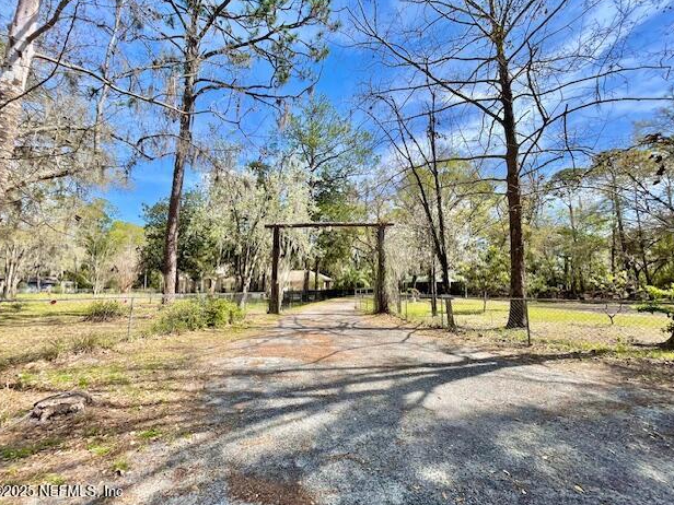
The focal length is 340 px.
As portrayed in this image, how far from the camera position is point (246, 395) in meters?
3.80

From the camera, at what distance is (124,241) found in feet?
148

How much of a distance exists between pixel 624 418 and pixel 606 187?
4.44 meters

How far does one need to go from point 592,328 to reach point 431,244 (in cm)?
928

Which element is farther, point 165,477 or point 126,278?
point 126,278

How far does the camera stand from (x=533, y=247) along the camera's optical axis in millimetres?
25922

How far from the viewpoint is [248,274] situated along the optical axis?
18859 mm

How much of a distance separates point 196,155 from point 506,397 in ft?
17.0

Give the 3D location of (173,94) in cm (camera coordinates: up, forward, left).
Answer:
(209, 452, 216)

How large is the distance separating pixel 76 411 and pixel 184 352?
2888 millimetres

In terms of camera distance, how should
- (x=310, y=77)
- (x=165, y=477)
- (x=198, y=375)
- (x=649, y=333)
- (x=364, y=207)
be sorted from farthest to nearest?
(x=364, y=207)
(x=649, y=333)
(x=310, y=77)
(x=198, y=375)
(x=165, y=477)

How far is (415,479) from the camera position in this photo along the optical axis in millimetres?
2163

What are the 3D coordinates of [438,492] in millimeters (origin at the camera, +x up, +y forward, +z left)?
(-1426, 2032, -601)

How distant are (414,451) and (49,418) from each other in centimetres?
310

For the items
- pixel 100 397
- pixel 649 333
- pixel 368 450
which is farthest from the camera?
pixel 649 333

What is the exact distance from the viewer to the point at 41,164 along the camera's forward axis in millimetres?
5778

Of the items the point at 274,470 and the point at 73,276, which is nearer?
the point at 274,470

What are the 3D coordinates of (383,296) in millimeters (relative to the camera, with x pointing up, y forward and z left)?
(-1811, 13944, -1893)

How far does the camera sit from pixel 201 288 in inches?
1402

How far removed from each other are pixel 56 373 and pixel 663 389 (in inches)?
296

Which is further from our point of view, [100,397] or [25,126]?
[25,126]

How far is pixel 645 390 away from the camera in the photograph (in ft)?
13.3

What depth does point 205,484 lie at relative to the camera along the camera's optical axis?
6.85ft
